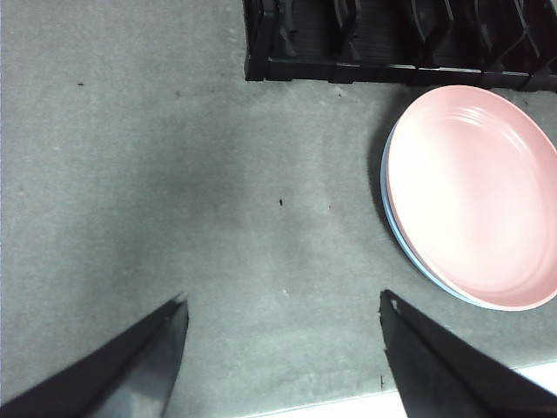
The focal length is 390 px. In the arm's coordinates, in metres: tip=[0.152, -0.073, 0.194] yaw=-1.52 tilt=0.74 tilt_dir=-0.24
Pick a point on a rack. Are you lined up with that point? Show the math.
Rack: pixel (392, 39)
Going straight down, the gripper lands at: (226, 332)
Offset right in the image ≈ 0.147 m
Offset up in the image ≈ 0.274 m
Image right, in the arm's axes = (cos(yaw), sin(yaw)) = (cos(-1.52), sin(-1.52)) = (0.051, -0.999)
Image up, in the arm's axes = (-sin(yaw), cos(yaw)) = (0.999, 0.051)
Move = offset right × image right + offset up × image up = 0.147 × (0.051, -0.999) + 0.274 × (0.999, 0.051) = (0.281, -0.133) m
Goal = tip + move = (0.152, -0.073) + (0.281, -0.133) = (0.433, -0.206) m
Distance to move = √(0.281² + (-0.133)²) = 0.311 m
Lined up (within 0.02 m)? 0.311 ≥ 0.02, so no
